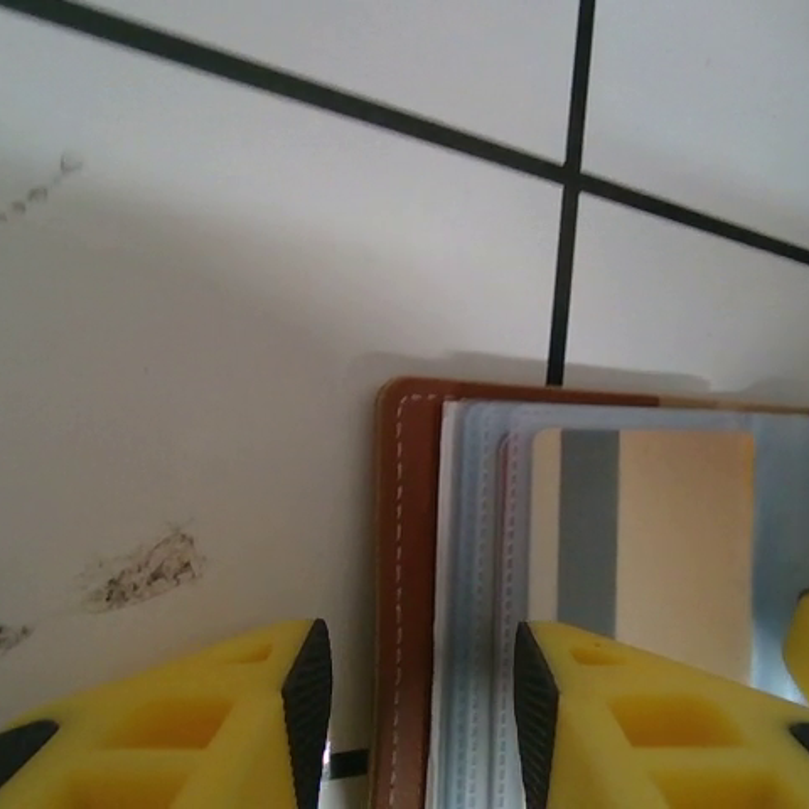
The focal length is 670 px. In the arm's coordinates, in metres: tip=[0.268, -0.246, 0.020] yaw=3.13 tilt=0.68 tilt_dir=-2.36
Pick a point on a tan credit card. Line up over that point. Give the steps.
Tan credit card: at (671, 541)
Spot straight below the gripper: (406, 640)
Offset right in the picture ≈ 0.055 m
Offset up in the picture ≈ 0.010 m
Picture right, in the arm's axes = (cos(yaw), sin(yaw)) = (cos(3.13), sin(3.13)) = (-1.000, 0.012)
Picture up, in the arm's axes = (-sin(yaw), cos(yaw)) = (-0.012, -1.000)
Move = offset right × picture right + offset up × picture up = 0.055 × (-1.000, 0.012) + 0.010 × (-0.012, -1.000) = (-0.055, -0.009) m
Goal = tip + move = (0.268, -0.246) + (-0.055, -0.009) = (0.213, -0.255) m
Distance to move = √((-0.055)² + (-0.009)²) = 0.056 m
Already lined up (within 0.02 m)? 0.056 ≥ 0.02, so no
